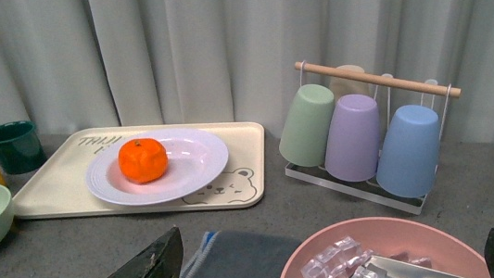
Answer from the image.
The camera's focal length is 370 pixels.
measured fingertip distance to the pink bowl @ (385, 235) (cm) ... 30.7
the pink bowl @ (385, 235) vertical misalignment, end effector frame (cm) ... 19.9 down
